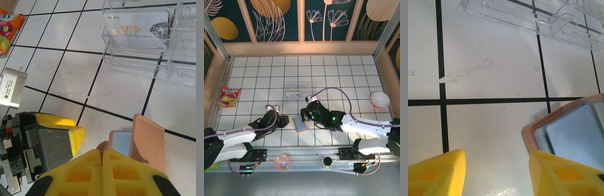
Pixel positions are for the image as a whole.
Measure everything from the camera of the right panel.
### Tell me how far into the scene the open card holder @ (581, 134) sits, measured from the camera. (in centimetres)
~12.6 cm.

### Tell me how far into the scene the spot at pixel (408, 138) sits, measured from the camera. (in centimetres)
~8.9 cm.

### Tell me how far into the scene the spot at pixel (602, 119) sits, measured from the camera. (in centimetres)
~14.4 cm.

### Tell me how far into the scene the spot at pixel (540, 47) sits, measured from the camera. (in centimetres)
~16.9 cm.

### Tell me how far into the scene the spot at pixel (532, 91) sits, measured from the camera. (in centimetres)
~15.1 cm.

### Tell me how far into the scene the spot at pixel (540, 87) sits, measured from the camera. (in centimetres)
~15.8 cm.

